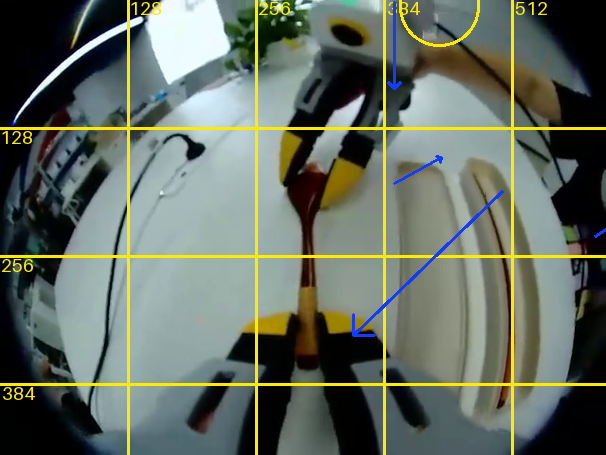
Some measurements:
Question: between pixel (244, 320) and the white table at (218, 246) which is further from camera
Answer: The white table at (218, 246)

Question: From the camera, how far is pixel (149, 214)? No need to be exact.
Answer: 215 millimetres

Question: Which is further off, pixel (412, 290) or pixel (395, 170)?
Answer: Pixel (395, 170)

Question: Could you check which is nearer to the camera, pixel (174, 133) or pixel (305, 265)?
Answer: Pixel (305, 265)

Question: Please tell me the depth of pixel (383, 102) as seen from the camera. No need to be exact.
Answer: 121 millimetres

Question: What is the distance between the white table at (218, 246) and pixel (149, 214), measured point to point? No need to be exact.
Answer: 159 millimetres

